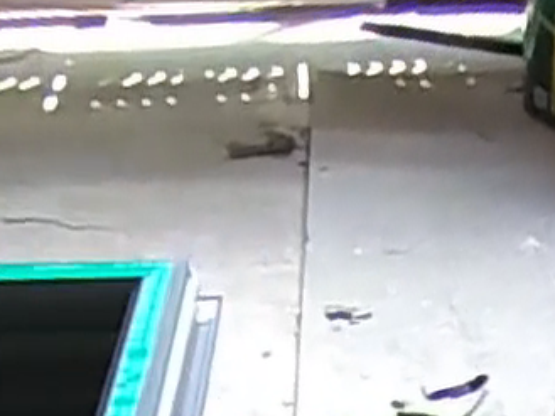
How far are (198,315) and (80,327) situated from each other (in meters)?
0.116

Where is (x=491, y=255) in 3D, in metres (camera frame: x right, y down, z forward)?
(0.281, 0.062, 1.476)

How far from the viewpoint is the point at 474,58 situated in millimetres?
2020

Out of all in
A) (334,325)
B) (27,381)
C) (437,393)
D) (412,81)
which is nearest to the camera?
(27,381)

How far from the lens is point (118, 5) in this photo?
2.250 metres

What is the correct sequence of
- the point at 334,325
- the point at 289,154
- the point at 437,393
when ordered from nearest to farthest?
the point at 437,393
the point at 334,325
the point at 289,154

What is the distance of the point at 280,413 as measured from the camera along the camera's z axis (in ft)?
4.127

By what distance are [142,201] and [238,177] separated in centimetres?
15.0

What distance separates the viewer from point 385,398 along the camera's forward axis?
125.5cm

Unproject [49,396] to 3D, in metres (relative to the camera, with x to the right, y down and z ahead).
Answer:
(-0.217, 0.181, 1.107)

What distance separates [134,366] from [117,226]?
77.2 centimetres

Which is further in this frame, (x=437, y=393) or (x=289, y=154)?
(x=289, y=154)

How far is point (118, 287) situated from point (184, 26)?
131.4 centimetres

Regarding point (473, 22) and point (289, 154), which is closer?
point (289, 154)

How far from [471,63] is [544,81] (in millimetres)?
241

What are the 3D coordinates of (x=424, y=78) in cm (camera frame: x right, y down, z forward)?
(25.9, -22.9, 199.9)

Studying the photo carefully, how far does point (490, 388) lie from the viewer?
1.255 metres

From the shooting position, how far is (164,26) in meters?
2.246

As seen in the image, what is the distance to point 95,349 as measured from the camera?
3.534 ft

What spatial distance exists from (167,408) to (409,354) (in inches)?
18.03

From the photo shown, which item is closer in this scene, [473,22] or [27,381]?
[27,381]

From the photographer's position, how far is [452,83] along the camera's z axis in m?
1.949

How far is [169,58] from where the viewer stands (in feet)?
7.238
